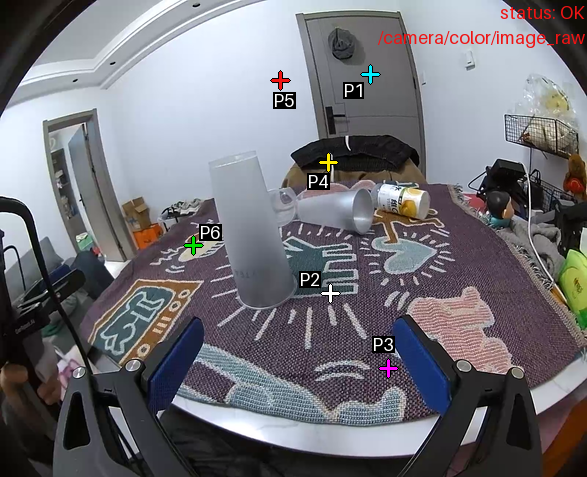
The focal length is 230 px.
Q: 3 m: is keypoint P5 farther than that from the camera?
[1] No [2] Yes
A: [1]
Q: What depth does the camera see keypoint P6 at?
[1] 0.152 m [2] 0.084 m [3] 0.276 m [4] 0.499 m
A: [4]
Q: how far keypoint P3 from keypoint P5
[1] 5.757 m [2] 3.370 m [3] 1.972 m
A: [3]
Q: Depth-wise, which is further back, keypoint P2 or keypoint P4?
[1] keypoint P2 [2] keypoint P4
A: [2]
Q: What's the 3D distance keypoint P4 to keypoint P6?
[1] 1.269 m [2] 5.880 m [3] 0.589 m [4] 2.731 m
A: [3]
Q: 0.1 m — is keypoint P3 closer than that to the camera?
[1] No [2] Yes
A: [1]
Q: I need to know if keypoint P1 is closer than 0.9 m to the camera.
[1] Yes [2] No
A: [2]
